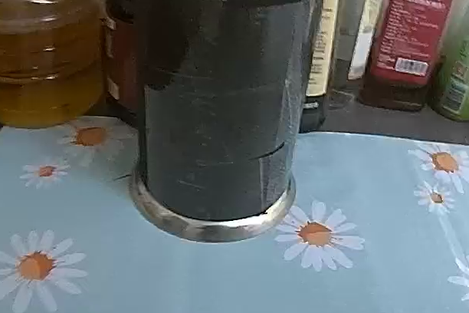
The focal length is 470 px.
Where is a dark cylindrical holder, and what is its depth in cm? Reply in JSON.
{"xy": [220, 60], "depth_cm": 22.8}
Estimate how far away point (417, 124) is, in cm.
44.5
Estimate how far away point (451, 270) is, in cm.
30.8
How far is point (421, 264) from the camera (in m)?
0.31
